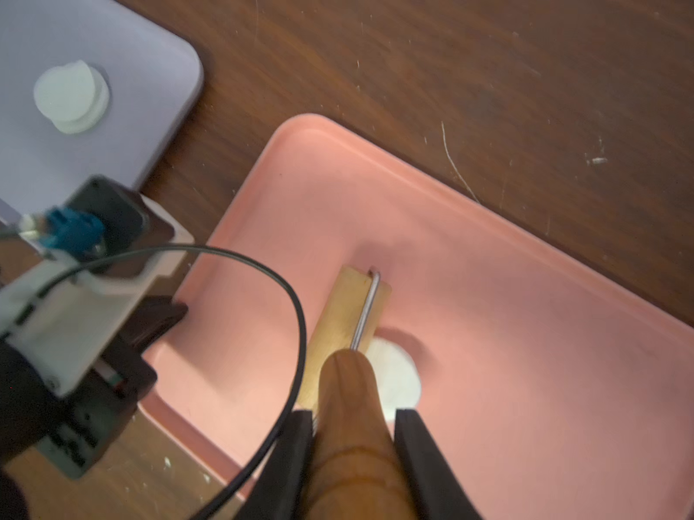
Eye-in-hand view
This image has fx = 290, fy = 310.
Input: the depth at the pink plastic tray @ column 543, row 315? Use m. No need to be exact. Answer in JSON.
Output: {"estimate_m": 0.23}
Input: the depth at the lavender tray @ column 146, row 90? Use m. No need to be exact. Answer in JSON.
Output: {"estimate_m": 0.27}
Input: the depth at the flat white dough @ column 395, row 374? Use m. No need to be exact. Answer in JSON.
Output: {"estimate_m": 0.21}
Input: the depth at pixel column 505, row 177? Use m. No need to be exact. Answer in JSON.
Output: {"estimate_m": 0.25}
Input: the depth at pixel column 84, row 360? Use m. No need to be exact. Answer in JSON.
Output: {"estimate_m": 0.14}
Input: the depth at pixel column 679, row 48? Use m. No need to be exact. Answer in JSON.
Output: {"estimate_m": 0.26}
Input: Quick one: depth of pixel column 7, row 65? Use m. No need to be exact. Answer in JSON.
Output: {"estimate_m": 0.28}
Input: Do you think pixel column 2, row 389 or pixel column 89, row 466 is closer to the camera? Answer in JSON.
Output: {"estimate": "pixel column 2, row 389"}
